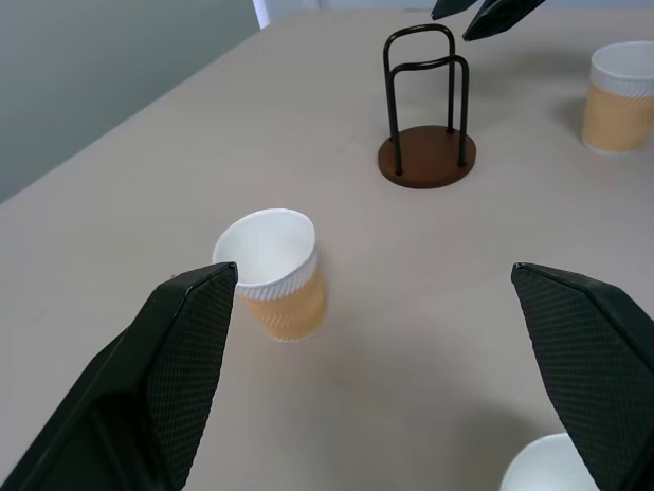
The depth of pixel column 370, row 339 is 31 cm.
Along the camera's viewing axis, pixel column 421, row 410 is 27 cm out.
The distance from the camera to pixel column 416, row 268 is 35 cm.
